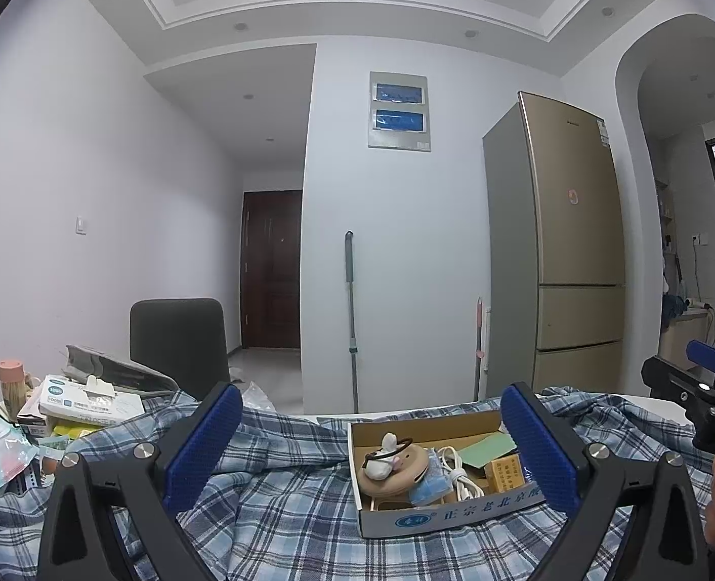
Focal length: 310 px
Seen from the camera, the plaid cloth at (x=281, y=534) lies at a depth of 0.22 m.
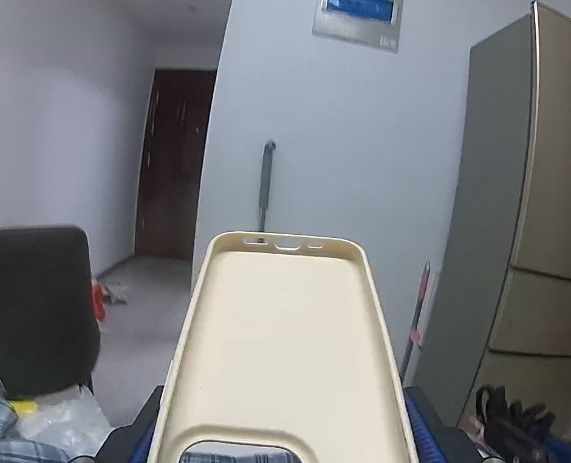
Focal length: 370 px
Seen from the camera, the dark chair at (x=30, y=308) lies at a depth of 0.82 m.
